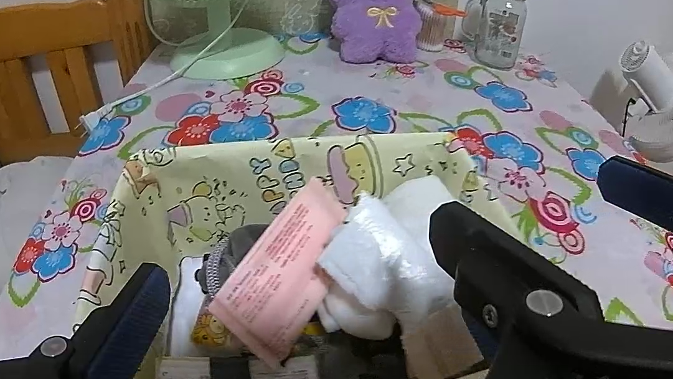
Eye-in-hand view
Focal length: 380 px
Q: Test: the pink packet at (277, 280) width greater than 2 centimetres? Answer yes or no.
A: Yes.
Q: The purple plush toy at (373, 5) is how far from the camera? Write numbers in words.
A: Fifty-two centimetres.
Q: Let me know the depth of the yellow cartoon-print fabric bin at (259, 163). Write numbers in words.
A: Twenty-one centimetres.
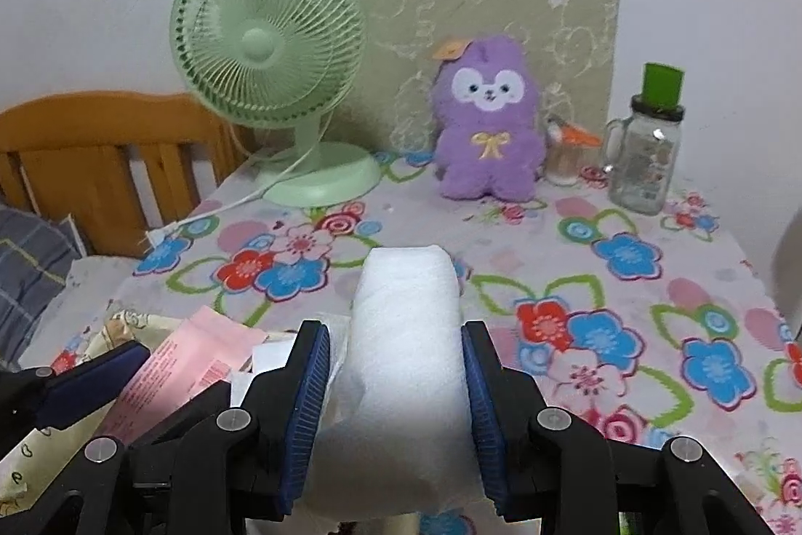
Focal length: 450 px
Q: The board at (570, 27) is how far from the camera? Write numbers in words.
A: Fifty-five centimetres.
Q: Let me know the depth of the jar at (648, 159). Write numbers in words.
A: Forty-eight centimetres.
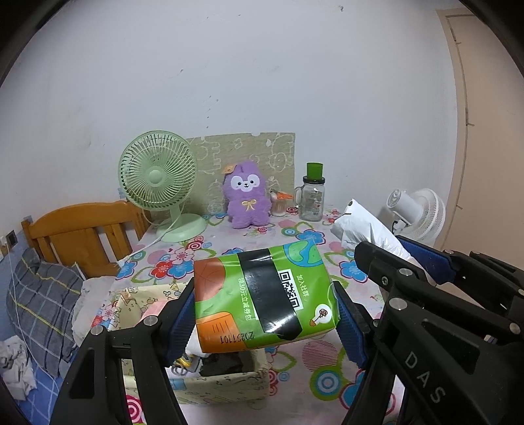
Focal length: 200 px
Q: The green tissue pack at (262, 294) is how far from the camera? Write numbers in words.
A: Ten centimetres.
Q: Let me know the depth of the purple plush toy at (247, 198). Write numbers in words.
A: Sixty-one centimetres.
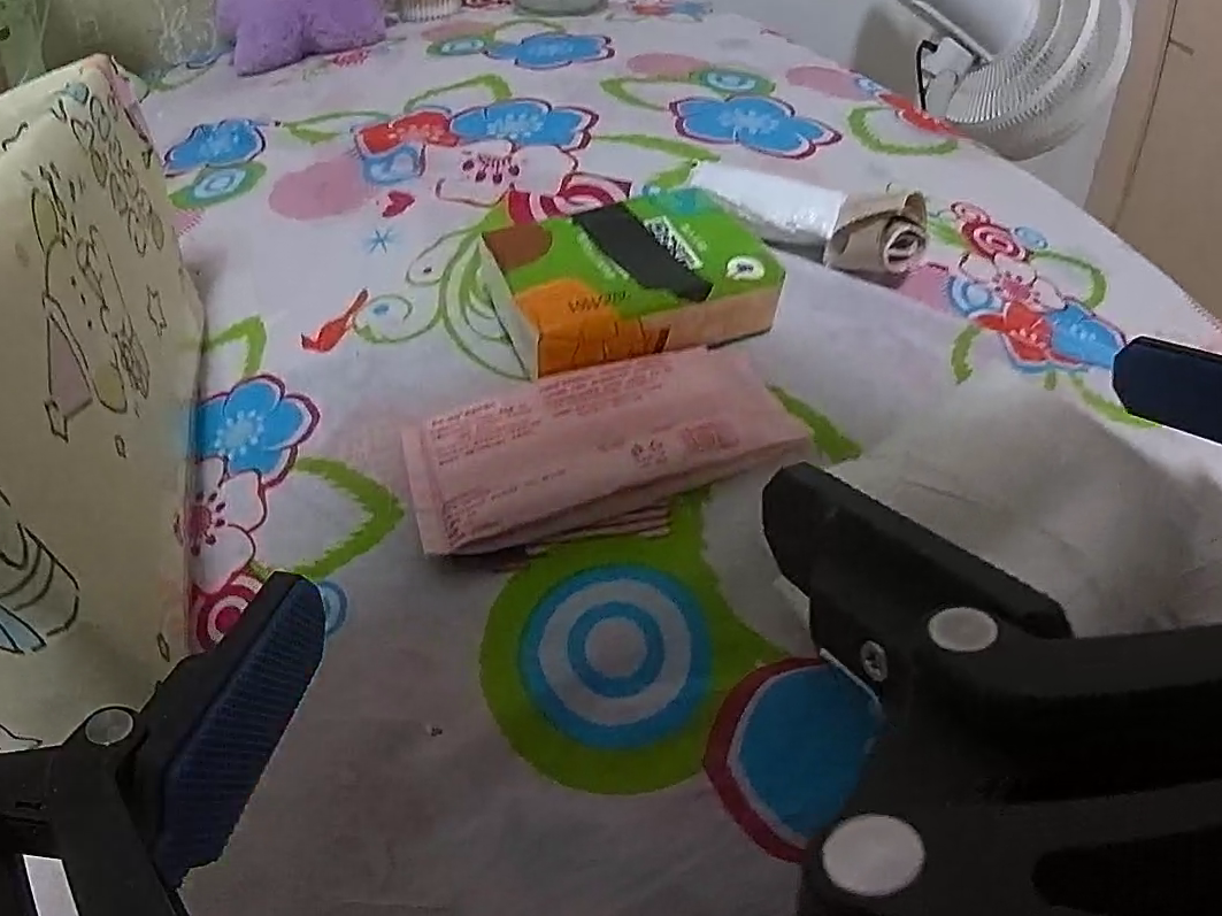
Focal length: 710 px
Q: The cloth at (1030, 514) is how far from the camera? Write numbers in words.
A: Twelve centimetres.
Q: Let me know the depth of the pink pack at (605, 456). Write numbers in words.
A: Fifteen centimetres.
